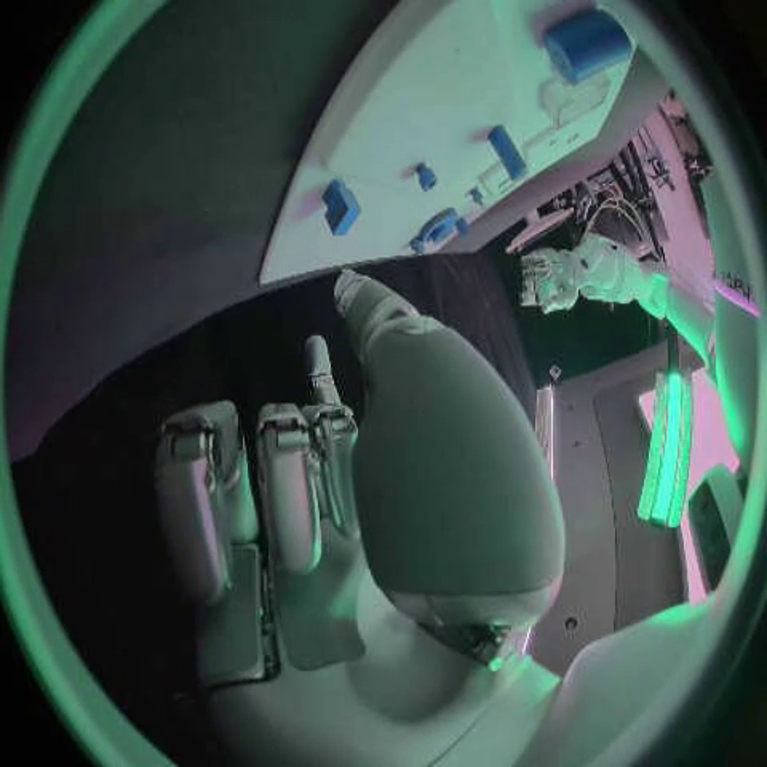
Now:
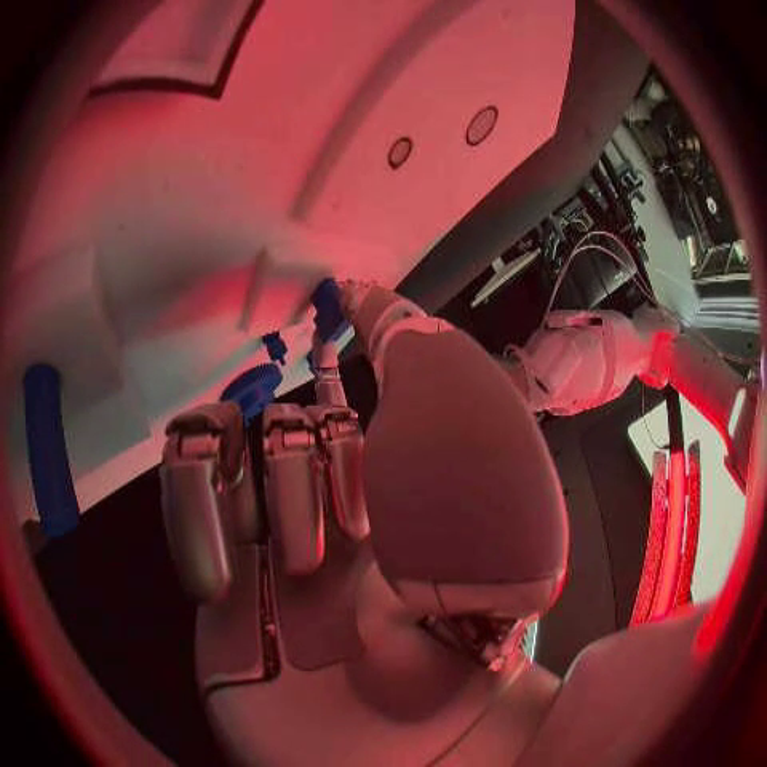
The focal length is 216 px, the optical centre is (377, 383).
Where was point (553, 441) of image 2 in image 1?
[568, 397]
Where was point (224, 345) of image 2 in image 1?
[471, 182]
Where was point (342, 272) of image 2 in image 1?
hidden
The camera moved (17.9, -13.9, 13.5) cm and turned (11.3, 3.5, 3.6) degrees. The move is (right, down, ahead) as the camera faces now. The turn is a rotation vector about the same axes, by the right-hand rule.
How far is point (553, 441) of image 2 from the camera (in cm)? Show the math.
Match in image 1: (568, 397)
Lens distortion: too large to triangulate
Estimated depth ≈ 201.7 cm
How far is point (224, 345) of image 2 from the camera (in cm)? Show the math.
Match in image 1: (471, 182)
Lens distortion: too large to triangulate
Estimated depth ≈ 10.9 cm
